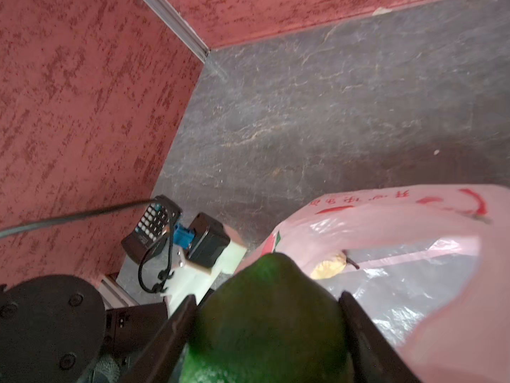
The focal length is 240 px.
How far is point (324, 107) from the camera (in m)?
0.484
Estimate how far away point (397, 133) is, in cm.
39.3
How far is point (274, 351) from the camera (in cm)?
6.8
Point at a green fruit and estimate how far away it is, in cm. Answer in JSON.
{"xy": [266, 319], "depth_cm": 7.3}
